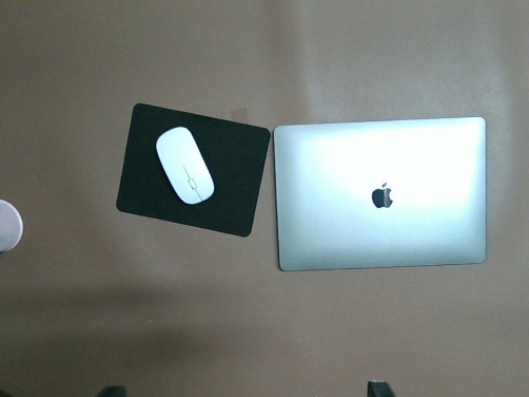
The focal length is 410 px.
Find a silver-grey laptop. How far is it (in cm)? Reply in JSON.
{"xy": [388, 193], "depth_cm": 59.0}
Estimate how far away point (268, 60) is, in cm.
58.6
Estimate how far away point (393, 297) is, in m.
0.610
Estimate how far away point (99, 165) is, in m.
0.607
